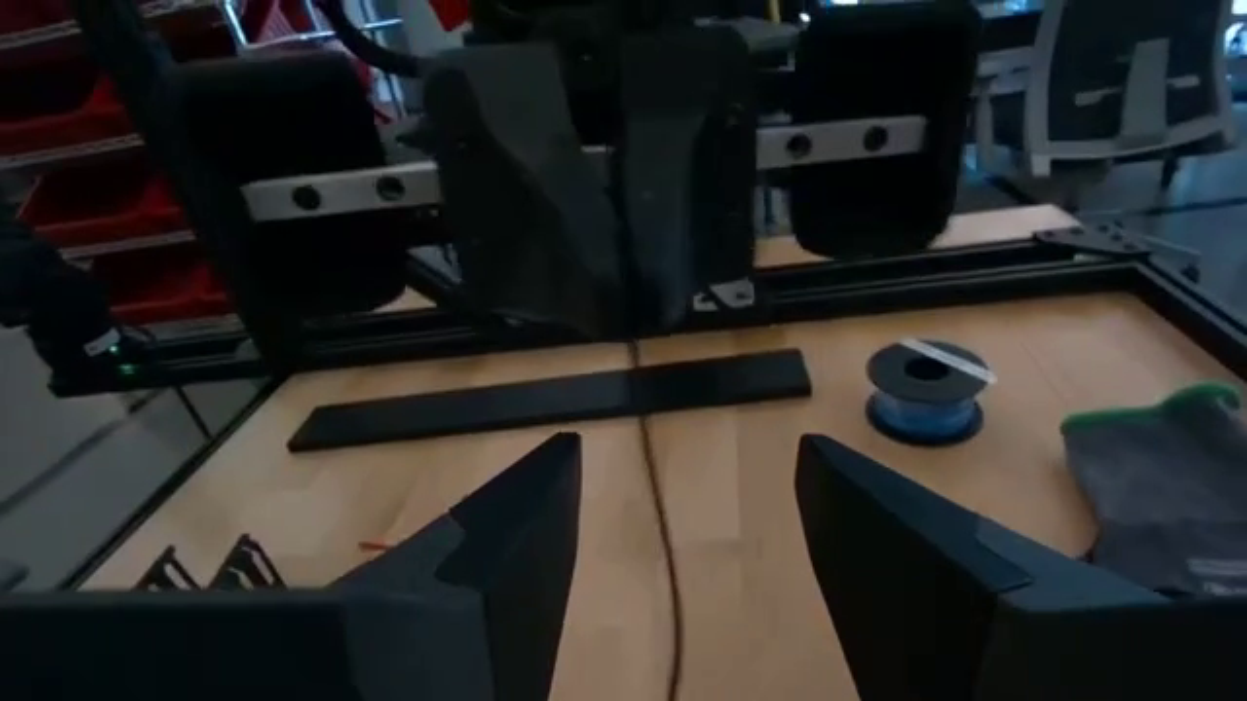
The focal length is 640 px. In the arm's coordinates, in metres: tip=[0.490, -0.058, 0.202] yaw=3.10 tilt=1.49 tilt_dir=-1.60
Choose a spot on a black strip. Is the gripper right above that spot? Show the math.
Black strip: at (747, 378)
Where the gripper would land: (688, 461)
Gap right in the image ≈ 0.053 m
Gap up in the image ≈ 0.319 m
Image right, in the arm's axes = (cos(yaw), sin(yaw)) = (cos(3.10), sin(3.10)) = (-0.999, 0.042)
Image up, in the arm's axes = (-sin(yaw), cos(yaw)) = (-0.042, -0.999)
Move = gap right × image right + gap up × image up = 0.053 × (-0.999, 0.042) + 0.319 × (-0.042, -0.999) = (-0.066, -0.316) m
New position = tip + move = (0.490, -0.058) + (-0.066, -0.316) = (0.424, -0.374) m
Distance to move = √((-0.066)² + (-0.316)²) = 0.323 m
Lined up (within 0.02 m)? 0.323 ≥ 0.02, so no
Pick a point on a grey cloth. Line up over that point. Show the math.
Grey cloth: at (1158, 456)
Where the gripper would land: (688, 461)
Gap right in the image ≈ 0.232 m
Gap up in the image ≈ 0.169 m
Image right, in the arm's axes = (cos(yaw), sin(yaw)) = (cos(3.10), sin(3.10)) = (-0.999, 0.042)
Image up, in the arm's axes = (-sin(yaw), cos(yaw)) = (-0.042, -0.999)
Move = gap right × image right + gap up × image up = 0.232 × (-0.999, 0.042) + 0.169 × (-0.042, -0.999) = (-0.239, -0.159) m
New position = tip + move = (0.490, -0.058) + (-0.239, -0.159) = (0.251, -0.217) m
Distance to move = √((-0.239)² + (-0.159)²) = 0.287 m
Lined up to begin with (within 0.02 m)? 0.287 ≥ 0.02, so no
